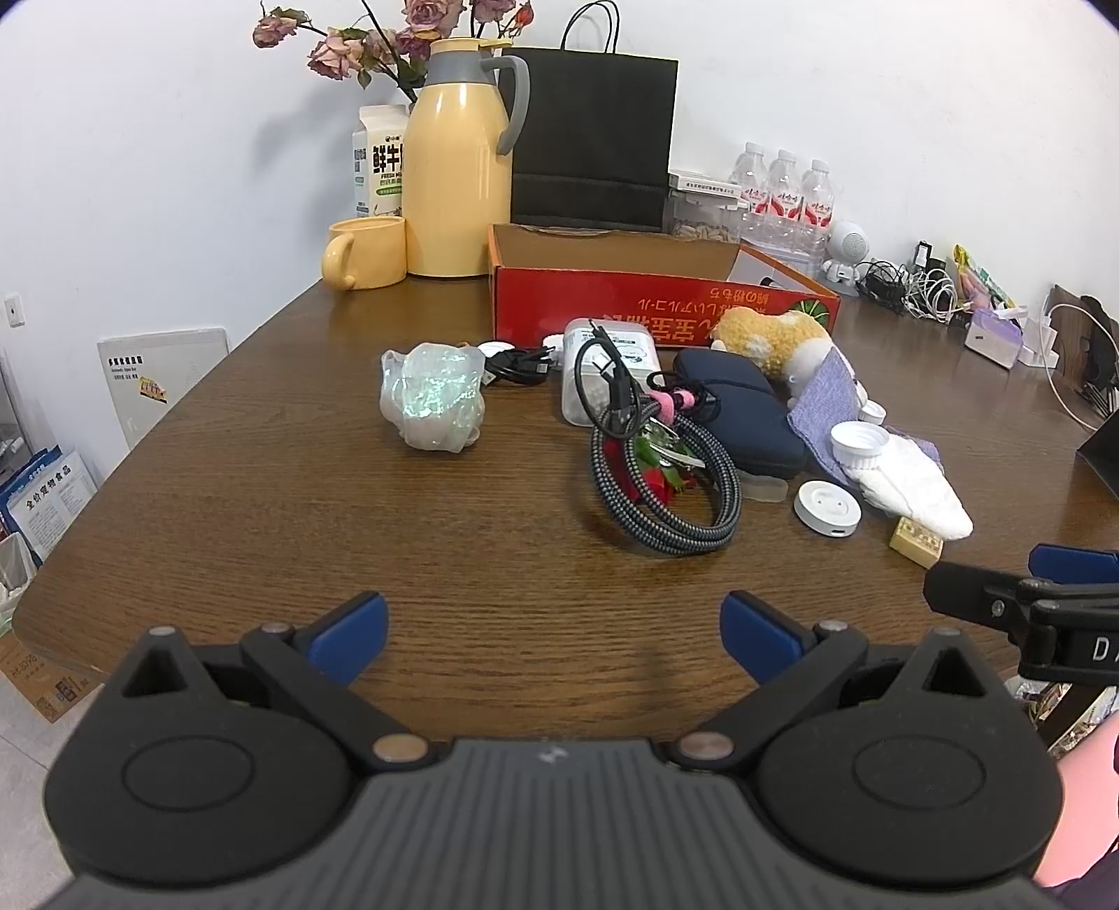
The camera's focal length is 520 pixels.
the glittery plastic bag at column 433, row 383 grip opening - 5.6 cm
more remote of the red cardboard box at column 673, row 285 and the yellow jug at column 460, row 137 - the yellow jug
true distance the yellow jug at column 460, row 137 to the glittery plastic bag at column 433, row 383 - 42.1 cm
